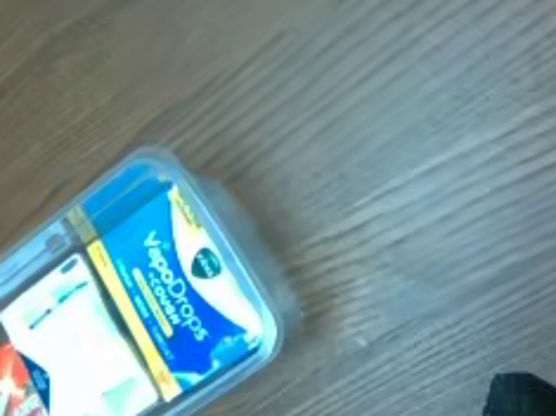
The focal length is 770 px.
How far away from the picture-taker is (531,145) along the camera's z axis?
1.524 feet

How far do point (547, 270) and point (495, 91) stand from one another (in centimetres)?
10.3

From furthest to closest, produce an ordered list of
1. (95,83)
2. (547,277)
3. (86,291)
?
(95,83) > (86,291) > (547,277)

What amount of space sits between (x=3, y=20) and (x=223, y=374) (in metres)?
0.319

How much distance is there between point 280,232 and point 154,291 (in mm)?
88

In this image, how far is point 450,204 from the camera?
476 millimetres

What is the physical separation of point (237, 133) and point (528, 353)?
0.208 m

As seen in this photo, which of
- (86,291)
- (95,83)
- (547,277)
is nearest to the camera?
(547,277)

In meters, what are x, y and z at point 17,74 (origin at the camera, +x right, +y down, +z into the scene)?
(-0.199, -0.102, 0.561)

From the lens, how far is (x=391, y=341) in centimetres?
48.4

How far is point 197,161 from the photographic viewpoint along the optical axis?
51.9cm

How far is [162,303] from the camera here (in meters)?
0.479

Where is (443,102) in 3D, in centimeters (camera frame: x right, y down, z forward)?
(9.4, -6.3, 47.8)

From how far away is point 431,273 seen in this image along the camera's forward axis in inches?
18.84

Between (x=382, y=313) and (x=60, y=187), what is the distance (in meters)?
0.238

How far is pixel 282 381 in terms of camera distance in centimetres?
50.1

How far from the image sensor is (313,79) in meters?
0.498

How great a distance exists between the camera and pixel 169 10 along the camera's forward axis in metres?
0.527

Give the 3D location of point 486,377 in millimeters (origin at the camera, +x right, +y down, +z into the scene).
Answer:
(111, 92, 470)

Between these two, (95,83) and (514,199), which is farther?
(95,83)

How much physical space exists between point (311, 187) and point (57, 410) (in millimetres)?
218

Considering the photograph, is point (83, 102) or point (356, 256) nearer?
point (356, 256)

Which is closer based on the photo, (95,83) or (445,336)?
(445,336)
